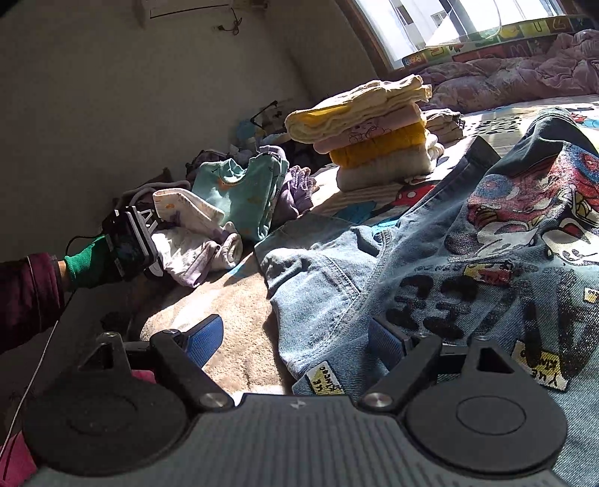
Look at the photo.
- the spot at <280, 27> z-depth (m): 1.90
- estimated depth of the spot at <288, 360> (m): 0.19
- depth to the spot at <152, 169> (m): 1.58
